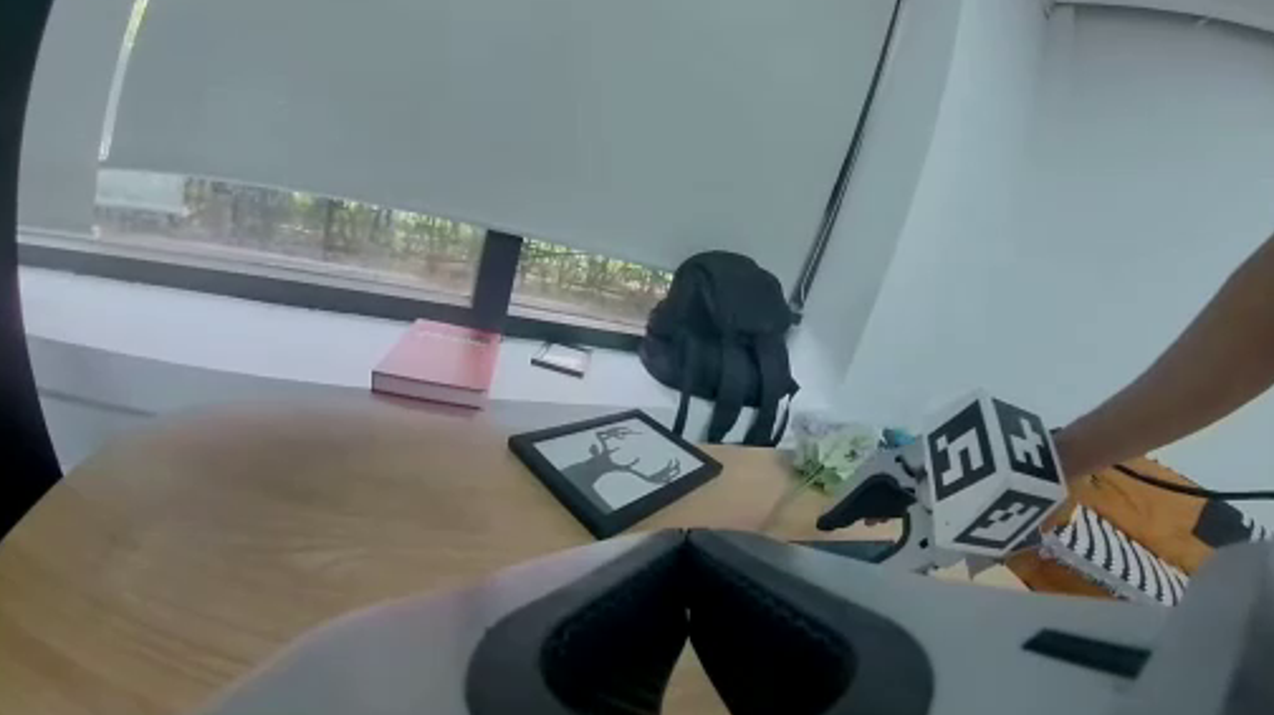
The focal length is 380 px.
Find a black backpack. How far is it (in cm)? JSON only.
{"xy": [721, 344], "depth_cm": 84.6}
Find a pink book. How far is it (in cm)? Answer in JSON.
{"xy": [438, 360], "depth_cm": 54.9}
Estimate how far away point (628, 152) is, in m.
0.737
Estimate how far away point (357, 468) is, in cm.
25.7
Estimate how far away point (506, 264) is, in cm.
72.5
